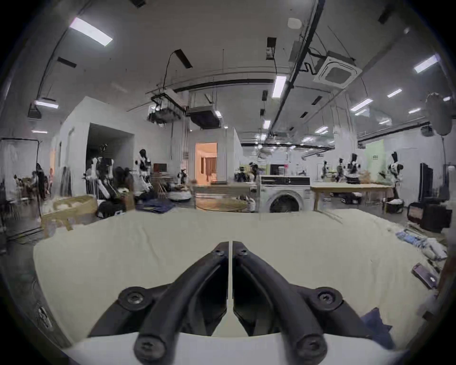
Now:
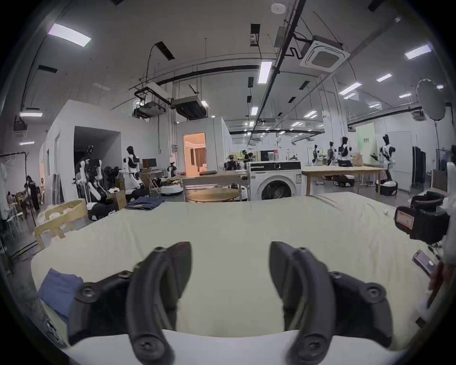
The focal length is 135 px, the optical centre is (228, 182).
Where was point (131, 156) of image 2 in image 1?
[143, 159]
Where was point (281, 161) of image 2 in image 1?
[291, 176]
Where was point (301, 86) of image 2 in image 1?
[313, 101]
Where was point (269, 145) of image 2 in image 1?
[280, 159]
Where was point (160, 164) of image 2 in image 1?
[171, 170]
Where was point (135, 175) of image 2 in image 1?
[145, 177]
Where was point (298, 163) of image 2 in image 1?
[308, 179]
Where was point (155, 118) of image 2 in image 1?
[169, 124]
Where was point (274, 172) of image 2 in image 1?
[284, 186]
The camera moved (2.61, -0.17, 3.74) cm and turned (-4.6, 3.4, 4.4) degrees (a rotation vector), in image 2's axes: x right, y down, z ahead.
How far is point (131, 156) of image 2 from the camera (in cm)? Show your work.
Match in image 1: (143, 159)
Lens distortion: too large to triangulate
Depth by eye ~ 299.8 cm
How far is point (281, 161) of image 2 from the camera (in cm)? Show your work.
Match in image 1: (291, 176)
Lens distortion: too large to triangulate
Depth by eye ~ 135.6 cm
